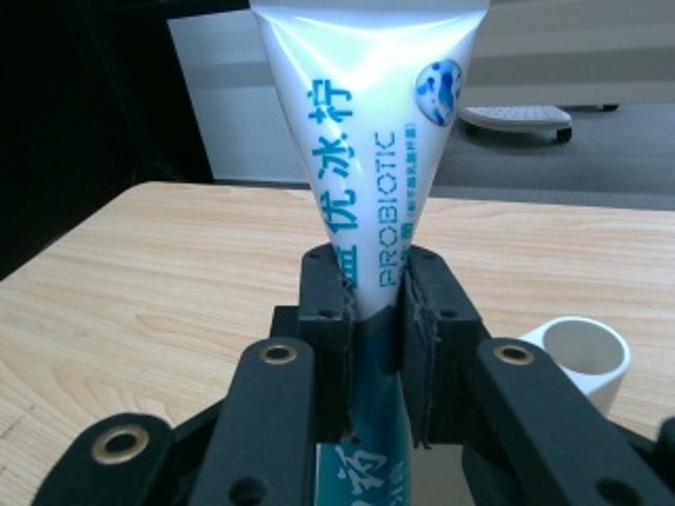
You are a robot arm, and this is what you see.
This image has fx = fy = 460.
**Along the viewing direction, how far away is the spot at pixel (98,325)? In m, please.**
Approximately 0.316 metres

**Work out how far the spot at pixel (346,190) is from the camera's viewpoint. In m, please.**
Approximately 0.083 metres

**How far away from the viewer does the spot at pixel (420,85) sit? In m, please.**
Approximately 0.076 metres

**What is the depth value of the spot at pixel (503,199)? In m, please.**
Approximately 1.458 metres

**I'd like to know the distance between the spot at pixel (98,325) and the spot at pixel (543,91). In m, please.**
Approximately 1.218 metres

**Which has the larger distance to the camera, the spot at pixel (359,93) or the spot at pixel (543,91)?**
The spot at pixel (543,91)

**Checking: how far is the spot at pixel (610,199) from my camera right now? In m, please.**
Approximately 1.369 metres

